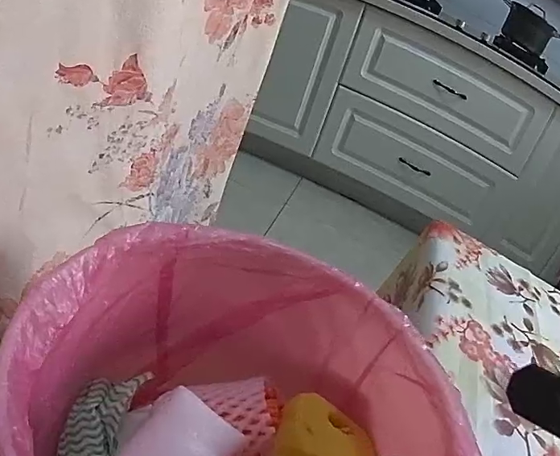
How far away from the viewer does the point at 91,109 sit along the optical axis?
330 millimetres

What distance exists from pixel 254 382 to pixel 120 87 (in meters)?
0.230

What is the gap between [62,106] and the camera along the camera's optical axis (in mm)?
297

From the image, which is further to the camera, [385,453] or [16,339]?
[385,453]

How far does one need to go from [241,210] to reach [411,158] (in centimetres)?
66.9

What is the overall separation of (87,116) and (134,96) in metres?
0.046

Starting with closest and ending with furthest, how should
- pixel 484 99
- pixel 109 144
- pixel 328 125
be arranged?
pixel 109 144
pixel 484 99
pixel 328 125

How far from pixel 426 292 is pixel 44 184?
367 mm

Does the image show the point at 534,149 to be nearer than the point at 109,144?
No

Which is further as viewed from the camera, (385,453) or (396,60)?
(396,60)

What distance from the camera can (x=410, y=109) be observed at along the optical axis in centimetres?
171.6

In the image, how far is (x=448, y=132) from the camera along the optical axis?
171.0 cm

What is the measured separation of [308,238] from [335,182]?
0.389 metres

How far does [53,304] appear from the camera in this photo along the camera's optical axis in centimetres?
22.1

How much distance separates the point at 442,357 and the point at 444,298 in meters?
0.085

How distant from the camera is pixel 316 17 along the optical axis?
1660 mm

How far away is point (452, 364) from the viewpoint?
402 mm

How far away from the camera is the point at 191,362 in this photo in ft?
1.145

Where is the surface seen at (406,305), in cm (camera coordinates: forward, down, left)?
(52.4, 7.9, -13.9)

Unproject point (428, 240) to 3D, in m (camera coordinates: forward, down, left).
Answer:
(0.583, 0.009, -0.180)

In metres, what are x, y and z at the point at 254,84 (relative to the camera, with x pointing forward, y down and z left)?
(0.663, -0.196, 0.028)

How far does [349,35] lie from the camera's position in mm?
1658

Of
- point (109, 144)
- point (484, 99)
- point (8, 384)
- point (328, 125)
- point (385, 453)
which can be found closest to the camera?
point (8, 384)
